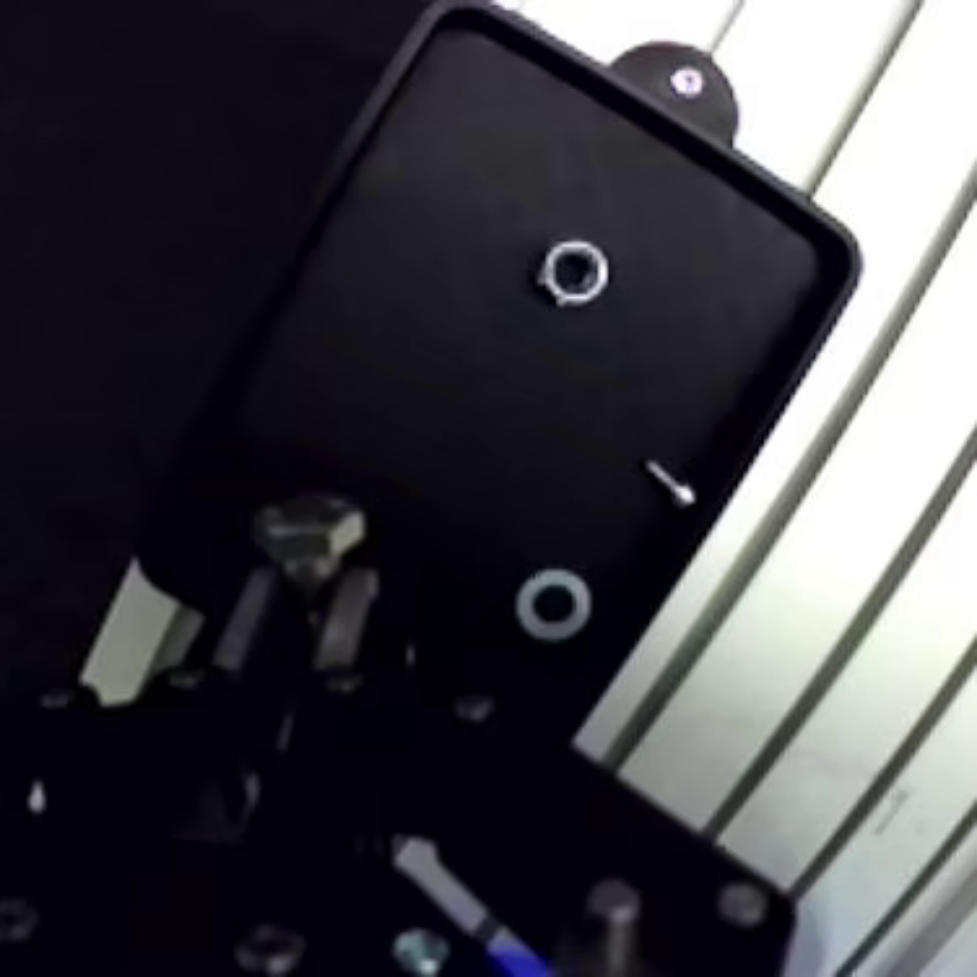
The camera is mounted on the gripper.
Locate the flat washer with one point. Not visible? Then just say null.
=> x=554, y=604
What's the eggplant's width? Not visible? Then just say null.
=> null
